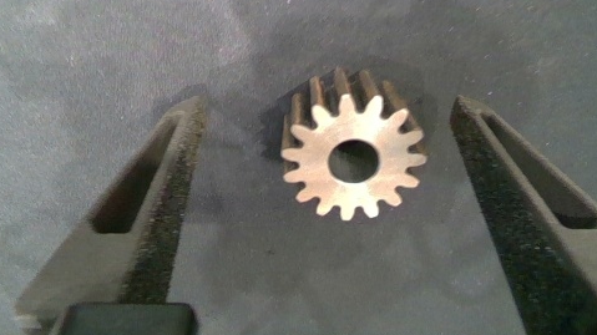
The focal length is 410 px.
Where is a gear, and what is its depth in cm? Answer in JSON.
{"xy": [329, 128], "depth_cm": 11.3}
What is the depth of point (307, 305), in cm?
17.9
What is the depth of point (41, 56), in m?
0.132
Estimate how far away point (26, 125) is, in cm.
14.4
